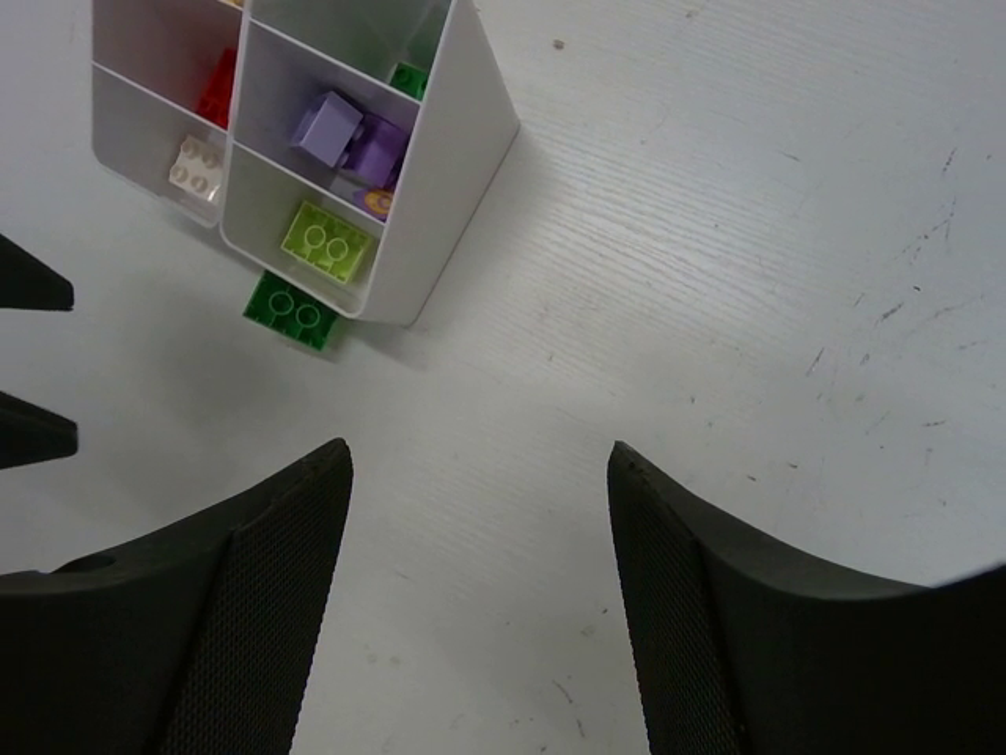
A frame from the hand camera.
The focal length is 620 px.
The length of the lime-green lego at (323, 239) is about 48 millimetres.
The real-world width of the lime-green lego at (323, 239) is close to 32 millimetres.
The direct distance between the lime-green lego at (323, 239) and the green lego at (411, 79) works out to 107 millimetres.
